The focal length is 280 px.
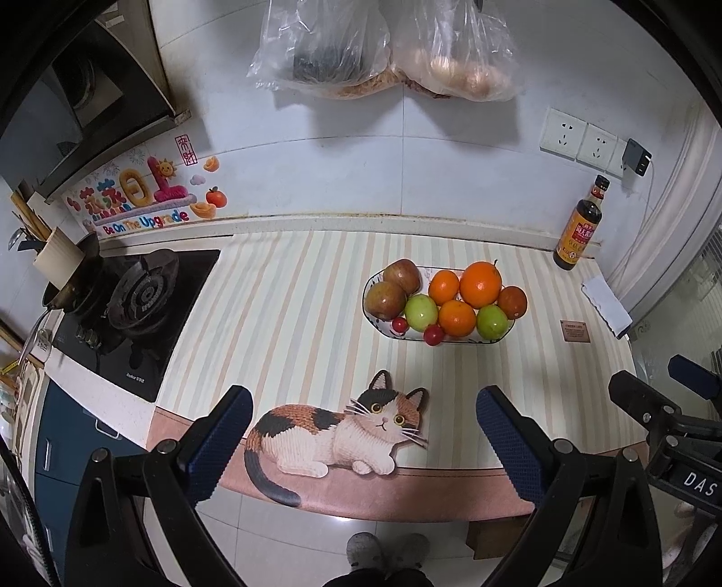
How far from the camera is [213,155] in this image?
46.9cm

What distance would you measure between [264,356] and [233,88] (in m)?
0.497

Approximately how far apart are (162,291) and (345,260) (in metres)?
0.440

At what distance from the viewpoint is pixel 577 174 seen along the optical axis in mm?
391

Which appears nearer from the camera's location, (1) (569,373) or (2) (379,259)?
(1) (569,373)

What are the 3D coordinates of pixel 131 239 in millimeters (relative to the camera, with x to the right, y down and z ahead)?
(-797, -232, 681)

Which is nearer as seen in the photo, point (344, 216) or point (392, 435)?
point (392, 435)

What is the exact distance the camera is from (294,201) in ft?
1.880

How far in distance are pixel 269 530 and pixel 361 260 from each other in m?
1.129

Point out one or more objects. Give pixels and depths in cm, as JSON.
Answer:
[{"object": "cat-shaped mat", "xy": [334, 433], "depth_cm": 37.6}, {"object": "gas stove", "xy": [135, 298], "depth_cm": 52.1}, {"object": "oval fruit bowl", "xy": [378, 328], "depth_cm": 44.1}]

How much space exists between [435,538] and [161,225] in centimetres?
147.9

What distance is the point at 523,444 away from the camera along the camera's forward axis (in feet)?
0.229

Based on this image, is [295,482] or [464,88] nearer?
[464,88]

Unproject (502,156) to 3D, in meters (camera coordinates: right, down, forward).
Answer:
(0.260, -0.281, 0.418)

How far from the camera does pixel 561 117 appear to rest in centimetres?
30.7

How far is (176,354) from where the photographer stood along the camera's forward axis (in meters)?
0.458

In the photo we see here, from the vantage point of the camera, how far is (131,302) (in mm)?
513

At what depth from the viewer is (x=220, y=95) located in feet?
1.155
